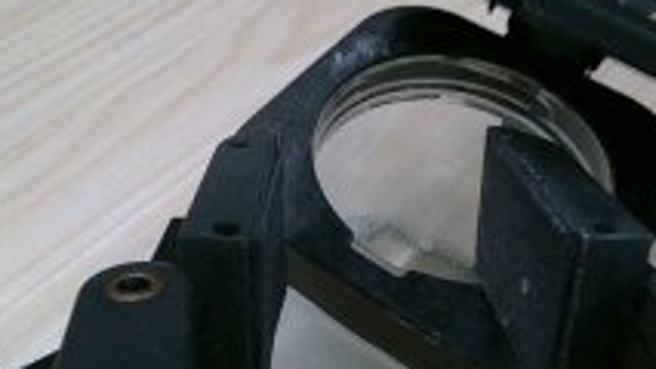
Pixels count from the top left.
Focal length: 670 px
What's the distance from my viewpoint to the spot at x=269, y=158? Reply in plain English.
The distance between the lens and the spot at x=269, y=158 is 3.7 inches.
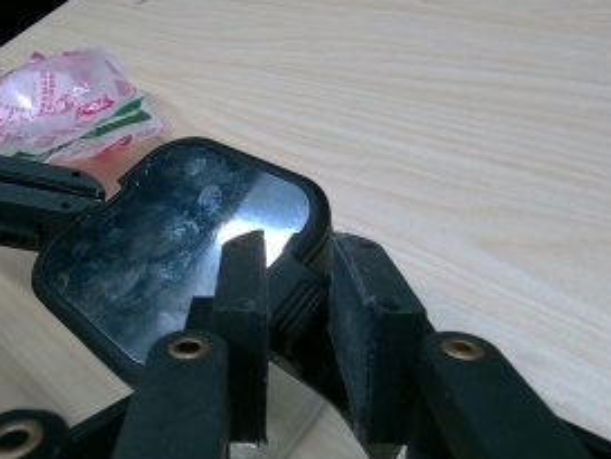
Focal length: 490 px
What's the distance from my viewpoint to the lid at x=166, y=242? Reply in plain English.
The distance between the lens and the lid at x=166, y=242 is 5.5 inches.
